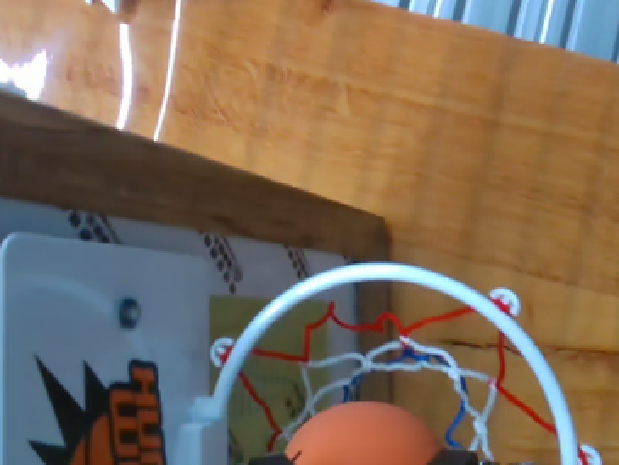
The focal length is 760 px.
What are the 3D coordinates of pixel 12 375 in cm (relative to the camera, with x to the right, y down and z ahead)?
(-8.4, 4.1, 22.5)

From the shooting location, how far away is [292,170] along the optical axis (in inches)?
20.95

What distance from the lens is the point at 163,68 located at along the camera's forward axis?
53.8cm

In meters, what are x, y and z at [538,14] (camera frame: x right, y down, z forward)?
(0.166, -0.158, 0.549)

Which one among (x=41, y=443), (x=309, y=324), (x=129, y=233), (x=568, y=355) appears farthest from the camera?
(x=568, y=355)

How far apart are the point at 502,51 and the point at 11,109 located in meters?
0.395

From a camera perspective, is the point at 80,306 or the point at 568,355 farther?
the point at 568,355

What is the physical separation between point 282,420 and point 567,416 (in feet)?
0.482

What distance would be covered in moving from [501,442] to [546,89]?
251 mm

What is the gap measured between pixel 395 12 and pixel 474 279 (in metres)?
0.197

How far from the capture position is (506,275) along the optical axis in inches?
20.64

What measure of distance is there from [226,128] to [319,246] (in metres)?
0.142

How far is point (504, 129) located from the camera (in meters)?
0.537

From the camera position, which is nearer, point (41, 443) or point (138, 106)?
point (41, 443)

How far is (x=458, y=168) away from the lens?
53.3 centimetres

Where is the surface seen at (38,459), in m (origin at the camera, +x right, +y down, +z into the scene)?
(-0.078, 0.066, 0.230)

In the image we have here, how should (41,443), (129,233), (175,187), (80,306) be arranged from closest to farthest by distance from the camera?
(41,443) < (80,306) < (129,233) < (175,187)

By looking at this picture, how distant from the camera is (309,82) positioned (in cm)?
54.0

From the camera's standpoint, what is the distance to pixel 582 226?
1.736ft

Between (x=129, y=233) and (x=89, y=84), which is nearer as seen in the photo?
(x=129, y=233)

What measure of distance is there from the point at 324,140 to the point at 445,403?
0.199 meters

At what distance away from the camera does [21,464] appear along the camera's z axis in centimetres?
22.3

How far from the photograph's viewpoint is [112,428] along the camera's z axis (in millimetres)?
263
